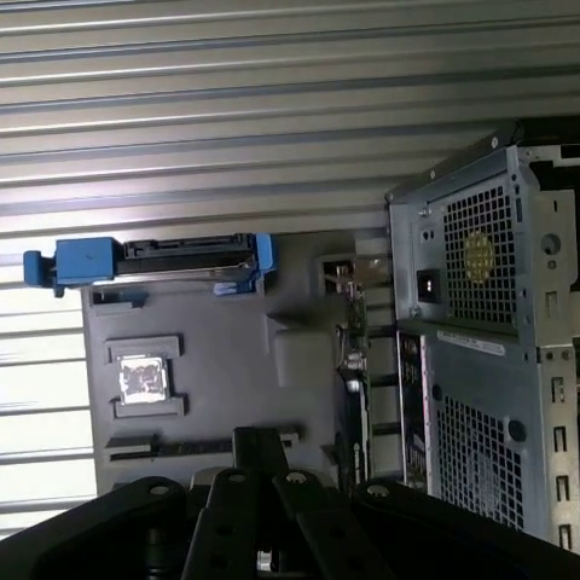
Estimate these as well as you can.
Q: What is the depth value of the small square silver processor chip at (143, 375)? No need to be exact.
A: About 14 inches
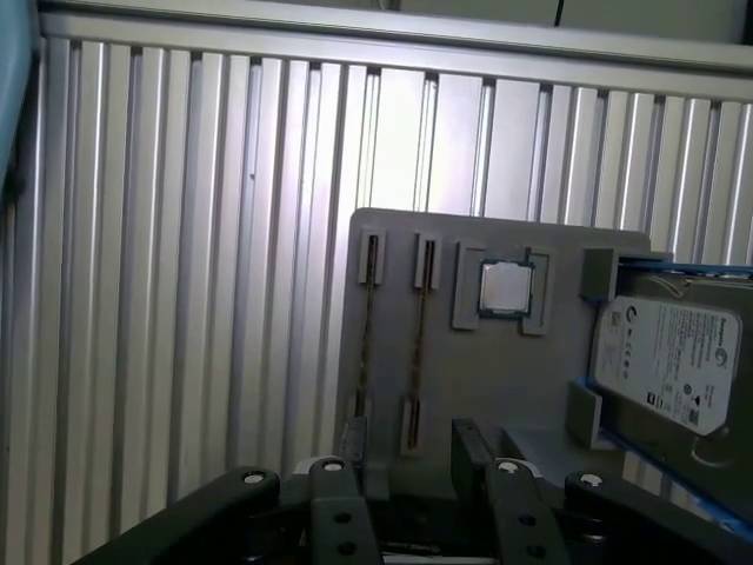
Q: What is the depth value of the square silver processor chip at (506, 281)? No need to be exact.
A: About 12 inches
